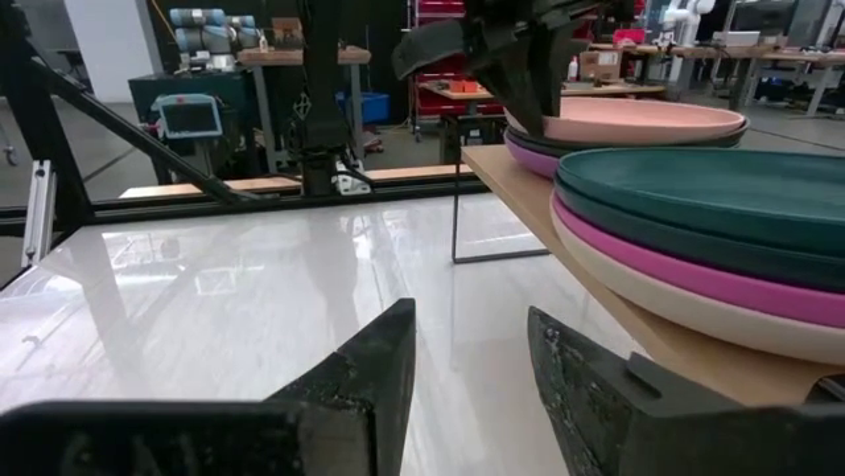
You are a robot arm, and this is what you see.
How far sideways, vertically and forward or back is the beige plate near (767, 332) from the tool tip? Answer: right 10.8 cm, then down 2.5 cm, then forward 2.9 cm
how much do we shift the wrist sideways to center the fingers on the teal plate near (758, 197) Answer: right 18.7 cm
